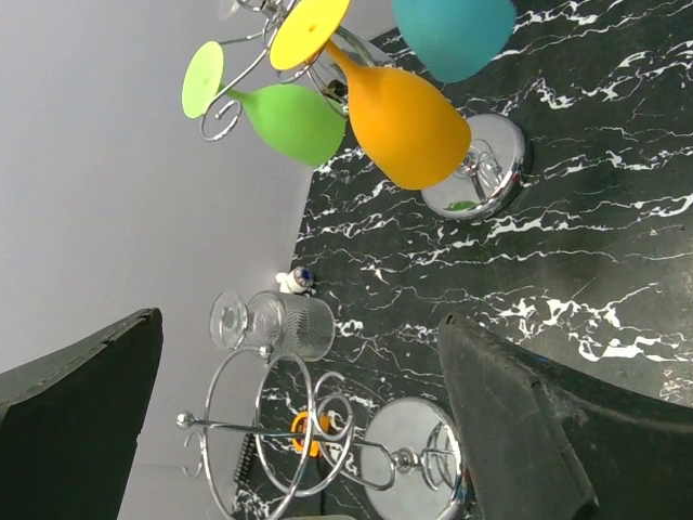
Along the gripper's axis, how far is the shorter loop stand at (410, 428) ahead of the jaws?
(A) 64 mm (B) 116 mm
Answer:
B
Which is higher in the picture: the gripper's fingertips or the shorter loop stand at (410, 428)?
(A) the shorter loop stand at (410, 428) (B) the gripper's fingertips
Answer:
B
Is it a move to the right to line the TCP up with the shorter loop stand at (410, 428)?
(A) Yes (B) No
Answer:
A
